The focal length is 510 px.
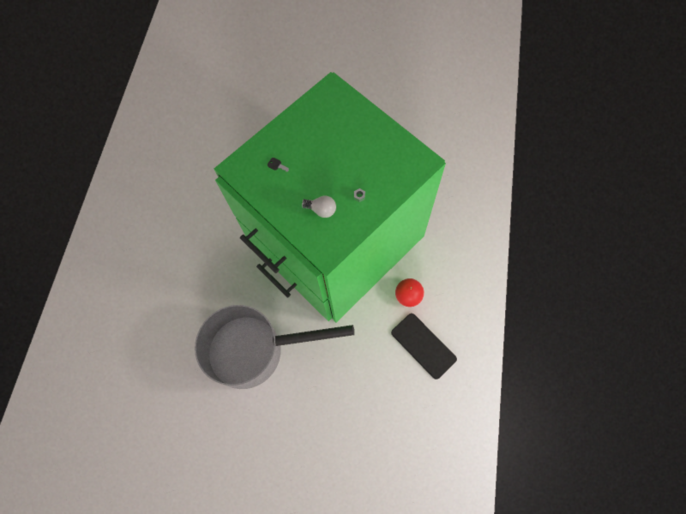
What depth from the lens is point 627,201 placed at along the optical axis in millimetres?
2017

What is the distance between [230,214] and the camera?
1287 mm

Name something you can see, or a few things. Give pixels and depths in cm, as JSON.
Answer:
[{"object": "pot", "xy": [247, 345], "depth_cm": 116.5}, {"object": "phone", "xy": [424, 346], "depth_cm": 114.7}, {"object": "bulb", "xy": [321, 206], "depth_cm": 86.7}]

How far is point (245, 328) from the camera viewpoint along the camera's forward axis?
1.179 m

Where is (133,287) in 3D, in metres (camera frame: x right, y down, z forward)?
(-0.502, 0.073, 1.228)

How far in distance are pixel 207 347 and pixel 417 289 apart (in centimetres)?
48.6

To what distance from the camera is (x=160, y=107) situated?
4.620 feet

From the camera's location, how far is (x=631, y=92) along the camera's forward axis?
7.201 ft

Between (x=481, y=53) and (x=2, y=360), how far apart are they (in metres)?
1.942

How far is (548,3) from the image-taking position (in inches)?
93.71

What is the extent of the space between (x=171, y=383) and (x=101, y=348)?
188 millimetres

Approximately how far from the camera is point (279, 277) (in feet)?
4.014

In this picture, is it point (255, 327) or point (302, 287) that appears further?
point (255, 327)

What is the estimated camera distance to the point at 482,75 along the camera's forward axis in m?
1.409

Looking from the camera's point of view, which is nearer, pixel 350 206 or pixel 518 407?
pixel 350 206

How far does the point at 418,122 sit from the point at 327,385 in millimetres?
722

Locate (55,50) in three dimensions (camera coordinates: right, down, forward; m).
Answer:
(-1.336, -0.962, 2.383)

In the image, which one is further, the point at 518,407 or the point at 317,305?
the point at 518,407
